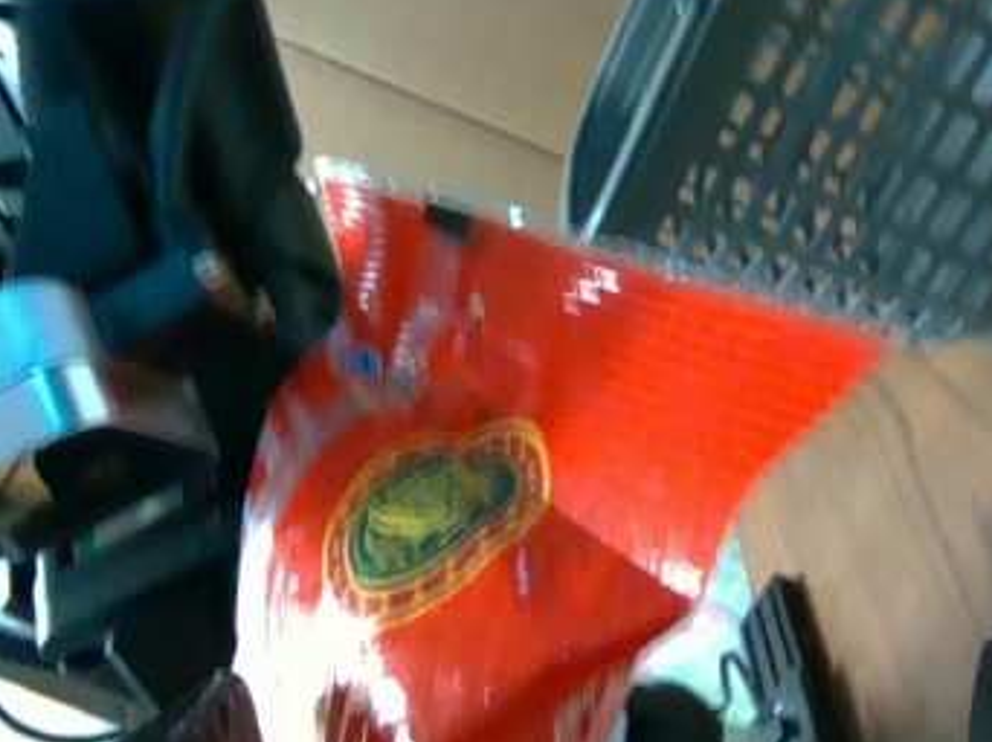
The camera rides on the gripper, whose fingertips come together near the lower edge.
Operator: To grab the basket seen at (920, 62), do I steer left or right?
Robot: Going by the photo, right.
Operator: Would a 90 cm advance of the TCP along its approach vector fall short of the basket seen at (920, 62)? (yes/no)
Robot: no
